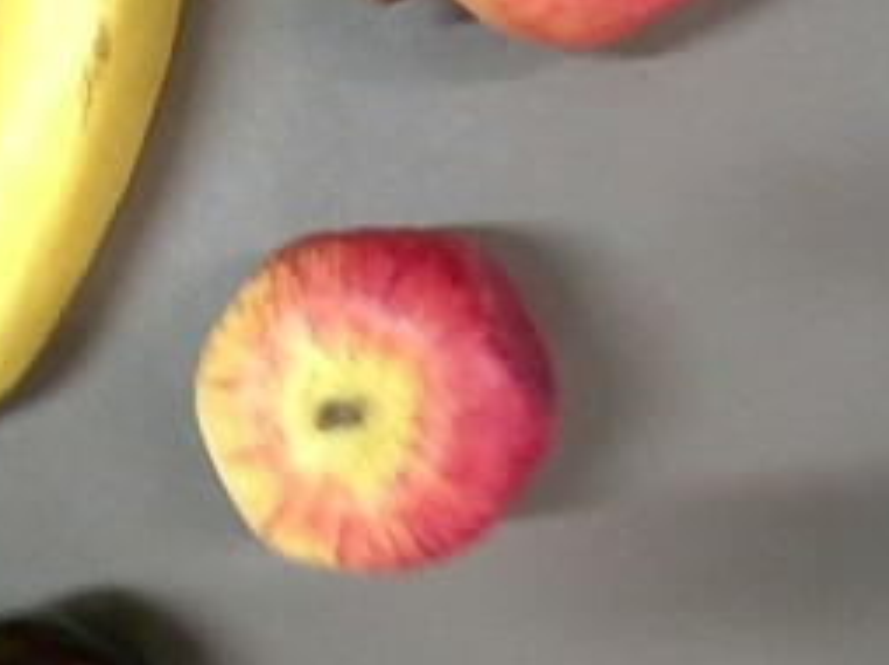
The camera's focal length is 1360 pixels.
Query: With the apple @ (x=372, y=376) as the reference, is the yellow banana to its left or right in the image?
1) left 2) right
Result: 1)
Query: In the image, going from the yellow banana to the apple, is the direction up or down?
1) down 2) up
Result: 1)
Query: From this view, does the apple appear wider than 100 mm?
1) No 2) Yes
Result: 1)
